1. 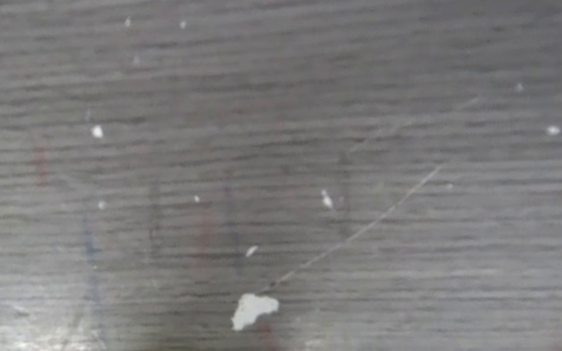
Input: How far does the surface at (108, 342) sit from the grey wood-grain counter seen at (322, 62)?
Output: 2.8 inches
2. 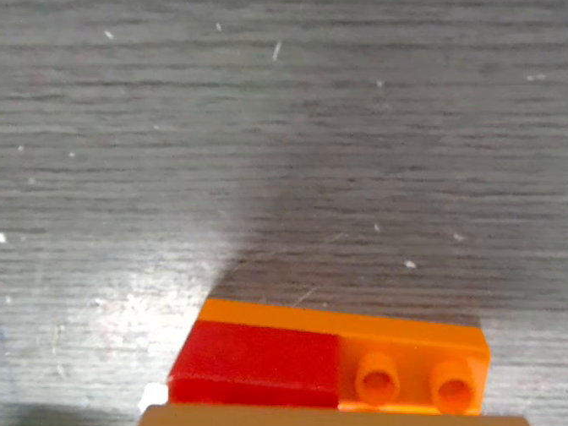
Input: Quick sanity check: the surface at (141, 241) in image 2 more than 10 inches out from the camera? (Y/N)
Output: N
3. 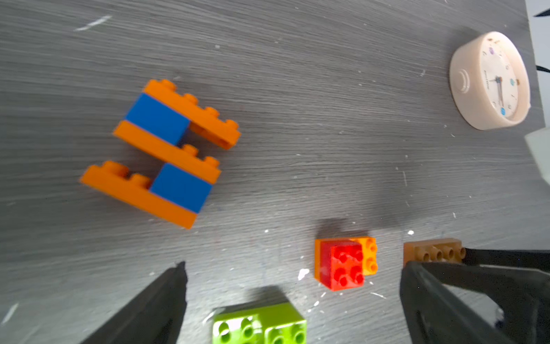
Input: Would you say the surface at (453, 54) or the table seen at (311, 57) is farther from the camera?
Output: The surface at (453, 54)
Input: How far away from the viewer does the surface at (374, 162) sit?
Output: 9.8 inches
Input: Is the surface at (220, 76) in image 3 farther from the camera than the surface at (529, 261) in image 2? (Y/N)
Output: Y
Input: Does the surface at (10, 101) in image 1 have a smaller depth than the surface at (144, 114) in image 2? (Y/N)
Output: Y
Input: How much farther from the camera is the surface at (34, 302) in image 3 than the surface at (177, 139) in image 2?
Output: 1.2 inches
